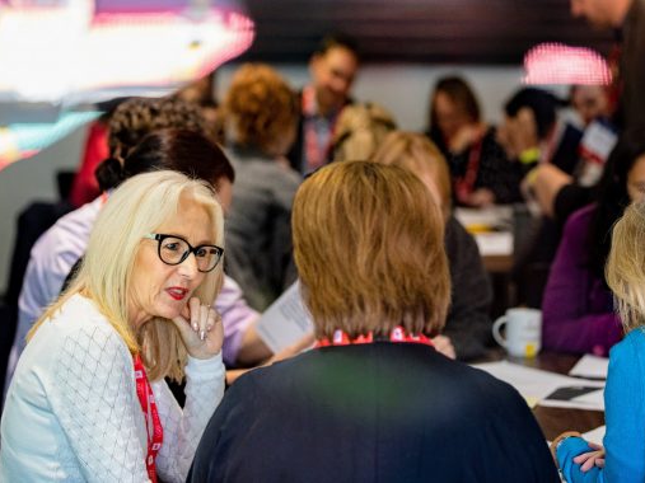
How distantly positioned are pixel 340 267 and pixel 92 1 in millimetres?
7042

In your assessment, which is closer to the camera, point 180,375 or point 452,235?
point 180,375

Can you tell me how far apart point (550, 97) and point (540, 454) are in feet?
17.8

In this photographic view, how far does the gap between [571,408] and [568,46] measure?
6.33 m

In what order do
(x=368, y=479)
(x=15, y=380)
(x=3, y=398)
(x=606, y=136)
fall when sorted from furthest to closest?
(x=606, y=136), (x=3, y=398), (x=15, y=380), (x=368, y=479)

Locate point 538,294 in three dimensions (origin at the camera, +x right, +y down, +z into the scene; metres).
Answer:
(0.68, 0.17, 3.40)

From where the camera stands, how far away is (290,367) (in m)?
1.50

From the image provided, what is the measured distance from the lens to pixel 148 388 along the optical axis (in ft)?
6.02

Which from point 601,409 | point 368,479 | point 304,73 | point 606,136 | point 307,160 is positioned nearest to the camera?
point 368,479

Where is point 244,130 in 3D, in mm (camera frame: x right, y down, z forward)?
(-307, -440, 4247)

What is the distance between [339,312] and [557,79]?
6.65 metres

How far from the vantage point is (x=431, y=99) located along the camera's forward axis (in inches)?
251

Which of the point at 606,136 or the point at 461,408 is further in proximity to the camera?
the point at 606,136

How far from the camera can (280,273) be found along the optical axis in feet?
12.0

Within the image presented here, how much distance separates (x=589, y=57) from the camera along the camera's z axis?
8003 mm

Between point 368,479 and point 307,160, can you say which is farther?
point 307,160

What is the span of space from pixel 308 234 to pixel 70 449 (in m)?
0.53

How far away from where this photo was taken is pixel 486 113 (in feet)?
25.2

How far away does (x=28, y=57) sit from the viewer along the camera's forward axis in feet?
24.1

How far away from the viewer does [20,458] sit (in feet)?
5.60

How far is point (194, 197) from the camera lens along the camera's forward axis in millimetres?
1837

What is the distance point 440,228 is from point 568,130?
4285 millimetres

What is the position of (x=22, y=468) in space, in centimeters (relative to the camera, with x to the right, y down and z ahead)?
(-48, 36, 171)
